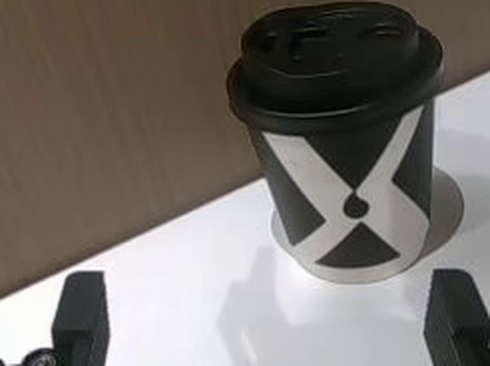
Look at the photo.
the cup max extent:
0.121 metres
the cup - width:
0.071 metres
